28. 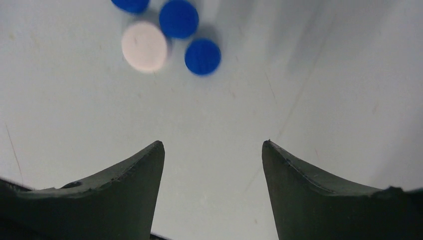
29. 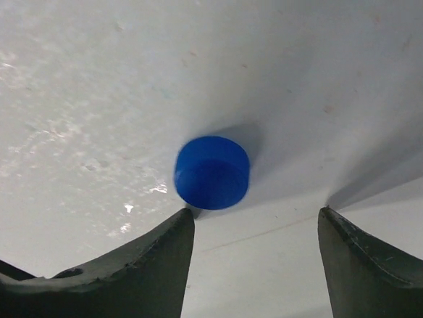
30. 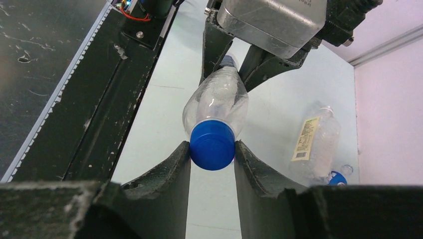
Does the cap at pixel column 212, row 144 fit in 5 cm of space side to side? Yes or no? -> Yes.
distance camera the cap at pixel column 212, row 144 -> 13.2 cm.
